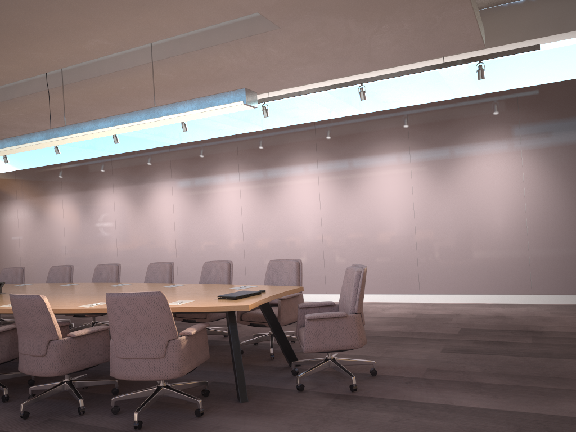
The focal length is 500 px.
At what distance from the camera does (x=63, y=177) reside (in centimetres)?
1116

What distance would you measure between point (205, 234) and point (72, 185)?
3.68m

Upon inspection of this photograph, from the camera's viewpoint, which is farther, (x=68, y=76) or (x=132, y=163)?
(x=132, y=163)

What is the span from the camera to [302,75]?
590 centimetres

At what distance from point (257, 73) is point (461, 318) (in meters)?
3.96

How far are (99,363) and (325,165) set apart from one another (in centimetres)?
524

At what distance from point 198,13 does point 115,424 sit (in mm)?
3202

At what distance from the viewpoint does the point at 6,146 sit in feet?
18.6

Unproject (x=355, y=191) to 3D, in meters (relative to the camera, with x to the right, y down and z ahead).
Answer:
(1.10, -0.40, 8.13)

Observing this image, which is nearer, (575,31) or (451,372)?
(451,372)

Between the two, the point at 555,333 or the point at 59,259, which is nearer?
the point at 555,333

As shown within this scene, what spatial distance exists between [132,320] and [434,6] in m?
3.48

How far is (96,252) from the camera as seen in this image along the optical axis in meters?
10.7

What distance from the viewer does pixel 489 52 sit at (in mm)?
7371

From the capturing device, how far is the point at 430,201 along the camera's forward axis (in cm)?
759

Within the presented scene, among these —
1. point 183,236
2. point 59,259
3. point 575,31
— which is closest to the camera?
point 575,31

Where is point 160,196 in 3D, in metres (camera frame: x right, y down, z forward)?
(-2.53, -0.40, 9.92)

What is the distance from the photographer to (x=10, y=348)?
4378mm

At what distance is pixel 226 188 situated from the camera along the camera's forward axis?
9228 mm

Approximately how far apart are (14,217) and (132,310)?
396 inches

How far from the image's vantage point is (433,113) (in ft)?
24.8

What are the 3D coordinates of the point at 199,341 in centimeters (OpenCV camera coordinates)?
(-67, 96, 380)

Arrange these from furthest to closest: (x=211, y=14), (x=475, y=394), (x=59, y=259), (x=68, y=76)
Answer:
1. (x=59, y=259)
2. (x=68, y=76)
3. (x=211, y=14)
4. (x=475, y=394)
